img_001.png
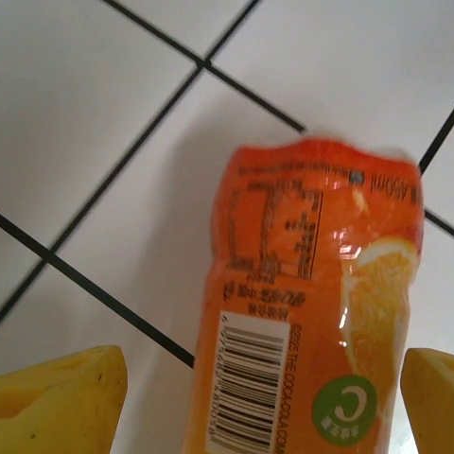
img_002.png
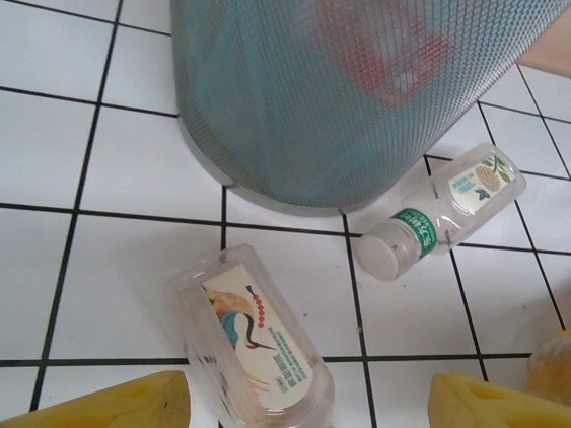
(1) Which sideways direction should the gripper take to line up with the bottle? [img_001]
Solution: right
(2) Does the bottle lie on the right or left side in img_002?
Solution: right
